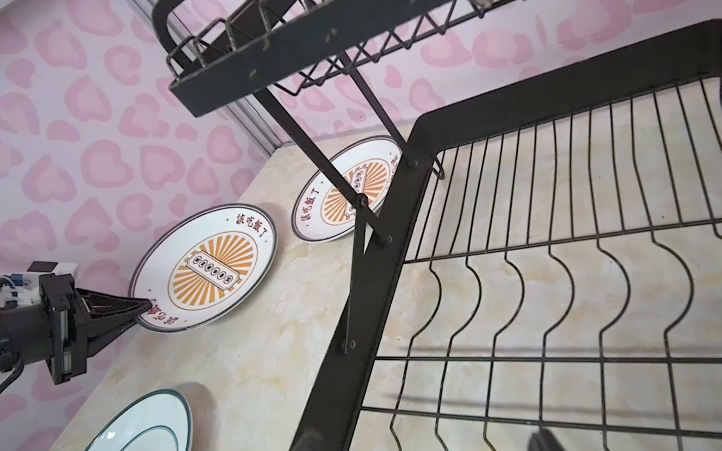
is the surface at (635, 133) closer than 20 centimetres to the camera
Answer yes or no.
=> No
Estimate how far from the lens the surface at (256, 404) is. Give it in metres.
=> 0.42 metres or so.
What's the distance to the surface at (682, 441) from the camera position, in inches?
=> About 8 inches.
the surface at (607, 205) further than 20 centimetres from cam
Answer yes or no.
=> Yes
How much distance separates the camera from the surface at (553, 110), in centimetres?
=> Estimated at 37 centimetres.
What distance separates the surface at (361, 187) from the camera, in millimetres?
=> 556 millimetres or so.
